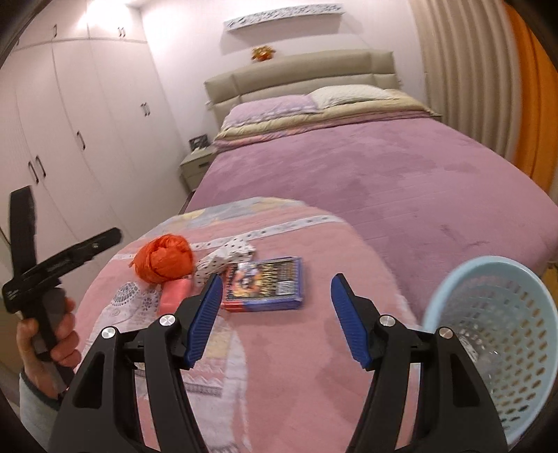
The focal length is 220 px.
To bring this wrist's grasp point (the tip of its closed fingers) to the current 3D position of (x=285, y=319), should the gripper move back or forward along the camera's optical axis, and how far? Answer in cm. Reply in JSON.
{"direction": "forward", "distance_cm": 8.0}

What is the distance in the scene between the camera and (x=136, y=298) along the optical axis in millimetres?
276

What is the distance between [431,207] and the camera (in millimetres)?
532

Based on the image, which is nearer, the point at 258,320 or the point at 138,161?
the point at 258,320

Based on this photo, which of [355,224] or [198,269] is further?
[355,224]

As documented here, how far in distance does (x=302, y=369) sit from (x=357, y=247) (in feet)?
0.52

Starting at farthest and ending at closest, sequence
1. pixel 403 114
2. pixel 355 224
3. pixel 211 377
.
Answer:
pixel 403 114 > pixel 355 224 > pixel 211 377

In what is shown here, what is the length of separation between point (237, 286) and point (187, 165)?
79.51 inches

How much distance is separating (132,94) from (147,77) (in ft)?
1.25

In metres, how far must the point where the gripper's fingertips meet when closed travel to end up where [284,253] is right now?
0.15

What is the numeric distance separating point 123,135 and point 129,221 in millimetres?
669

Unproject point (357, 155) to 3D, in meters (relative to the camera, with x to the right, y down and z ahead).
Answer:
(0.360, -0.329, 0.908)

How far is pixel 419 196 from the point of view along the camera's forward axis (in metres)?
0.58

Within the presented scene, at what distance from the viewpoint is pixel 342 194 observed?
691mm

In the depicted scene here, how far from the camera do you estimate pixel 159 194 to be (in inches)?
64.76

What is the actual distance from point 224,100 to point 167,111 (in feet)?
2.24

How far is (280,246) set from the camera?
0.938ft

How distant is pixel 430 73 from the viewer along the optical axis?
140.0cm

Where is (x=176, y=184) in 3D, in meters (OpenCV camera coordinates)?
(-1.013, -0.412, 1.932)

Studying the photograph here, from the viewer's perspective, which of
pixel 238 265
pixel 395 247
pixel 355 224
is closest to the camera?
pixel 238 265

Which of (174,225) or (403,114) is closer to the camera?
(174,225)

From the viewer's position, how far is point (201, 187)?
3.429ft

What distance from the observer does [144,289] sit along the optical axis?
0.29 m

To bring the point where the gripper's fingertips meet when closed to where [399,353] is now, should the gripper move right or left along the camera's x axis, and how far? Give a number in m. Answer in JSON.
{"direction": "right", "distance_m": 0.038}

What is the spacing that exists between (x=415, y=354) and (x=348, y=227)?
0.797 feet

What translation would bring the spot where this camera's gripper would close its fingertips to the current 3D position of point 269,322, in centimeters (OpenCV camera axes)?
(-1.2, 6.5, 8.1)

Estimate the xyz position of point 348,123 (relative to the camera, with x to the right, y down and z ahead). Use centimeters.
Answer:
(49.1, -72.2, 133.5)
